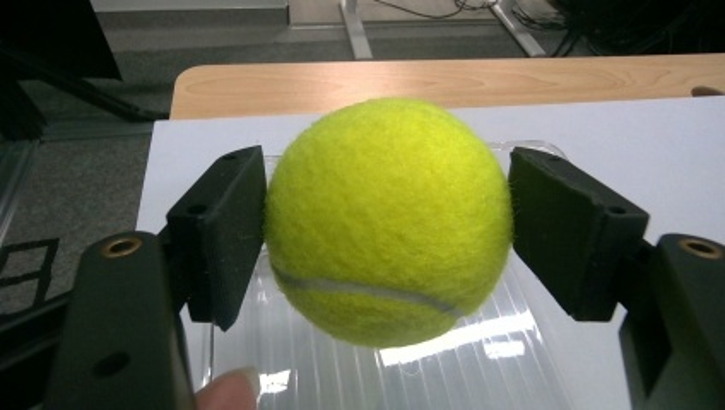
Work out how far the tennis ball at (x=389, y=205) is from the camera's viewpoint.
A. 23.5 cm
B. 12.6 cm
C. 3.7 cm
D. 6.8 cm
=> D.
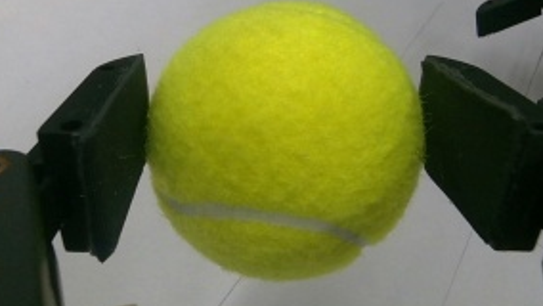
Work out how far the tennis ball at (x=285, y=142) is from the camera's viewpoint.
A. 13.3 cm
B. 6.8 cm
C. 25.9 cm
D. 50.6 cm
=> B.
